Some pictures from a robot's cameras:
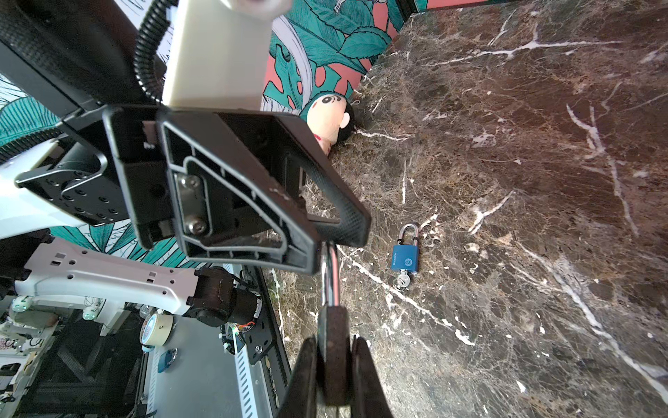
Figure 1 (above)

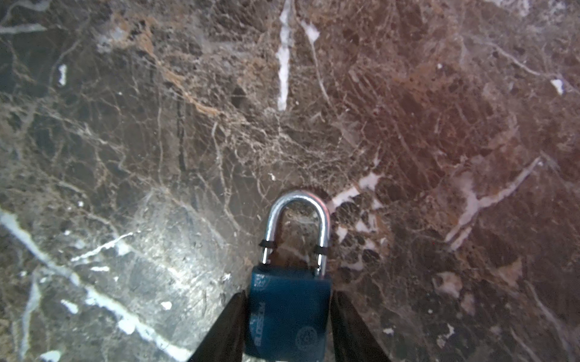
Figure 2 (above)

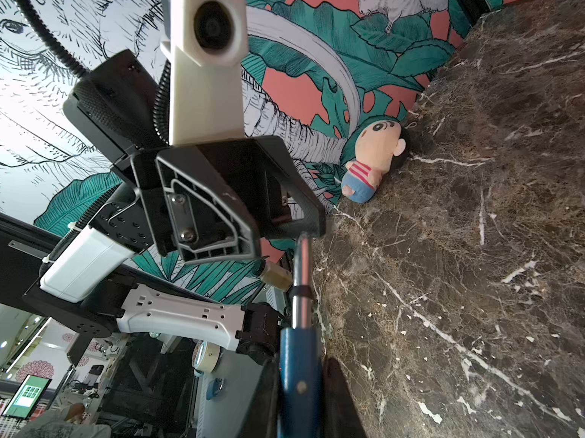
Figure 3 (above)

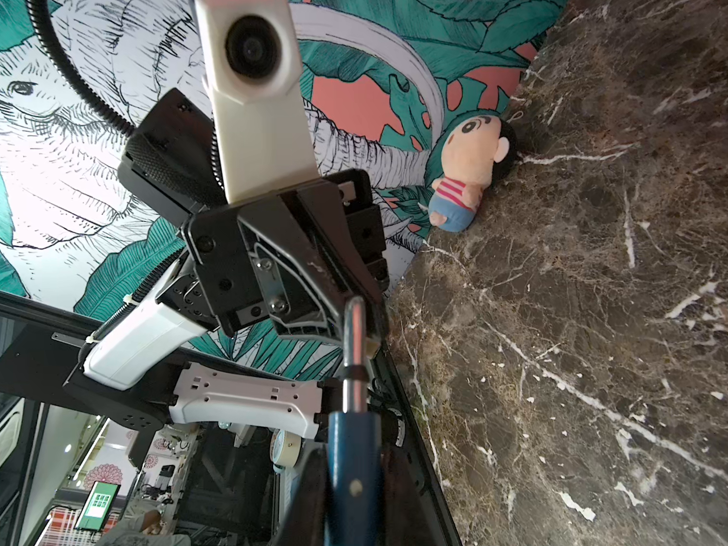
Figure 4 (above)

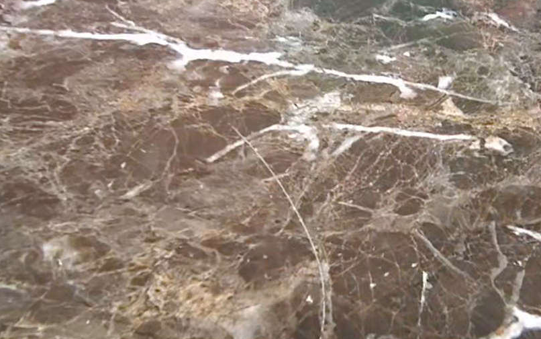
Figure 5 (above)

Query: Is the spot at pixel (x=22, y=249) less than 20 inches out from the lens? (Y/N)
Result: Y
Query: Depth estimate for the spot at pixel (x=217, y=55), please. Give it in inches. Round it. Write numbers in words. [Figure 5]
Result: twelve inches
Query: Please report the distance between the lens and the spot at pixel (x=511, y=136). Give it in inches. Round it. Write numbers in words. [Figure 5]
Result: ten inches
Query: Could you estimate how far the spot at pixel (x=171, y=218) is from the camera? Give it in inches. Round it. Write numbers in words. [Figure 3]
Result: six inches
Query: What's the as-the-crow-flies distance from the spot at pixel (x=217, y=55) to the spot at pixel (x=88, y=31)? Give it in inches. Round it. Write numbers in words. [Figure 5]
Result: three inches
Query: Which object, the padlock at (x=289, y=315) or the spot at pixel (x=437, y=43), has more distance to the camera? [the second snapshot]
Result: the spot at pixel (x=437, y=43)
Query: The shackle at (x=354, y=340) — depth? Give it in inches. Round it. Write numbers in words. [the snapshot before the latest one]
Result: four inches
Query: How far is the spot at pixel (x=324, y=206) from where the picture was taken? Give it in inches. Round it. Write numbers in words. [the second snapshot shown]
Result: four inches
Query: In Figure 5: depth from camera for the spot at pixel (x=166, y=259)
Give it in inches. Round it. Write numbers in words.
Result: eight inches
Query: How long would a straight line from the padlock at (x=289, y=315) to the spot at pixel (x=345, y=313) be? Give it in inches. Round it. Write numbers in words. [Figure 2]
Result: one inch
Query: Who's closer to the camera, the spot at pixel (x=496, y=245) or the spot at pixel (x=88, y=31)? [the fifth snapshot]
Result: the spot at pixel (x=496, y=245)
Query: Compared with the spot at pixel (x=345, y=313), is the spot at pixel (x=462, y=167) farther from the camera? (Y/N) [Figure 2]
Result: Y
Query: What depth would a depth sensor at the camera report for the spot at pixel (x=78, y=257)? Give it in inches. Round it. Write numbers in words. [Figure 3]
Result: twelve inches
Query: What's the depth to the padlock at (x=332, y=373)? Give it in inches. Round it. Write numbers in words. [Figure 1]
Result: three inches
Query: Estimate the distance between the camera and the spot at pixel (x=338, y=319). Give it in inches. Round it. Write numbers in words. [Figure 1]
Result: three inches
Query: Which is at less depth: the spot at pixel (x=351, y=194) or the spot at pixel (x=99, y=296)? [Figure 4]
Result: the spot at pixel (x=351, y=194)
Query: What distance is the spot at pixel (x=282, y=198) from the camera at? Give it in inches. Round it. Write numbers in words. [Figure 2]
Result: four inches
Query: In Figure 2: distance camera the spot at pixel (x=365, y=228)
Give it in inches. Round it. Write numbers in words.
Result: four inches
